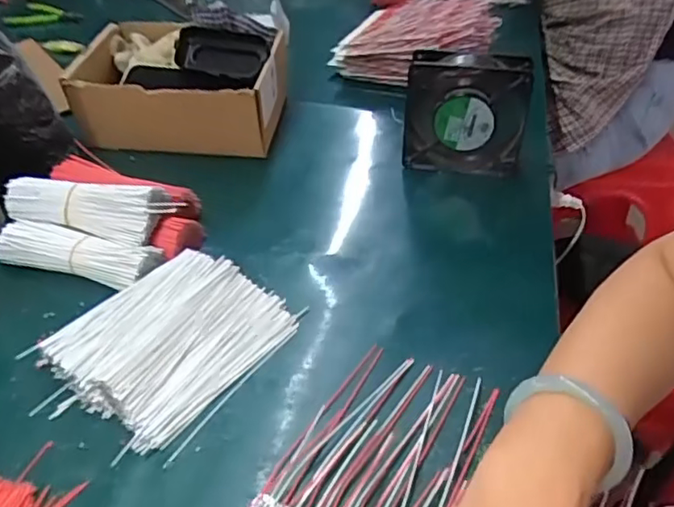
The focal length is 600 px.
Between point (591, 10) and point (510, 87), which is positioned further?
point (591, 10)

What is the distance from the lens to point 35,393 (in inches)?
17.02

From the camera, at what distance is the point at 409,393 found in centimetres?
42.2

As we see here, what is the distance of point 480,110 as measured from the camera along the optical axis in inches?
23.46

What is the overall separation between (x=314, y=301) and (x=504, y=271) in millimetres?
167

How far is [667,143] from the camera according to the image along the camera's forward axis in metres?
1.097

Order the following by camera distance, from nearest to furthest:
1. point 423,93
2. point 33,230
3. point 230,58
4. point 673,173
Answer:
point 33,230 < point 423,93 < point 230,58 < point 673,173

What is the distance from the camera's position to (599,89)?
1001 millimetres

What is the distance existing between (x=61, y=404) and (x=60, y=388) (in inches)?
0.56

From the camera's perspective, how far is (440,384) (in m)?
0.428

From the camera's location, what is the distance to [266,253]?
1.797ft

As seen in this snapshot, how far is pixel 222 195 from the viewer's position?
24.29 inches

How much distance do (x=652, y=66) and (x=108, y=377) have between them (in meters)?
0.965

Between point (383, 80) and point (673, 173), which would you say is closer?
point (383, 80)

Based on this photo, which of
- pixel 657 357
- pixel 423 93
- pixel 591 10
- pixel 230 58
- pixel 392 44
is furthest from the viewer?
pixel 591 10

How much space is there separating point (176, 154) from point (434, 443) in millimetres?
458

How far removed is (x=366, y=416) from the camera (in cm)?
40.8

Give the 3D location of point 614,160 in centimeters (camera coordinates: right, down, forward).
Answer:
(50.1, -16.8, 108.4)

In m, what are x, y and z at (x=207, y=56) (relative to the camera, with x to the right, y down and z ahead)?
(-0.149, -0.227, 0.692)

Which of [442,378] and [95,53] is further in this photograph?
[95,53]

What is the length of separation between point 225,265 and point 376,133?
290 millimetres

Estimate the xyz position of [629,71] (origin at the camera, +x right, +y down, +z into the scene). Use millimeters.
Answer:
(477, -297, 981)

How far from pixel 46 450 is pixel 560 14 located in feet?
3.405
